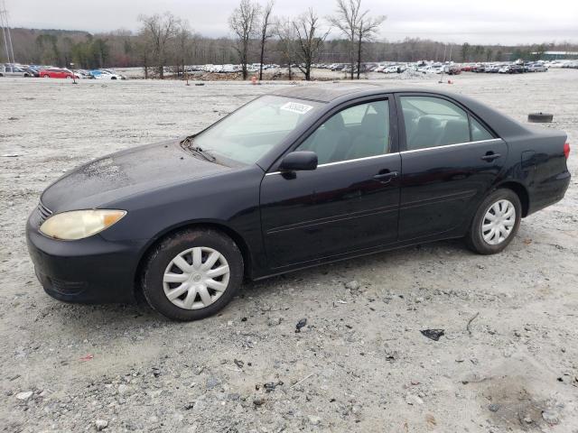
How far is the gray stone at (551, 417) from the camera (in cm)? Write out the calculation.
Edge pixels: (542, 418), (559, 418)
Real span: about 9.6 cm
Apparent span = 559 - 542 = 17 px
Focal length: about 470 px
Distance from the camera = focal length * real span / apparent span = 470 * 9.6 / 17 = 265.4 cm
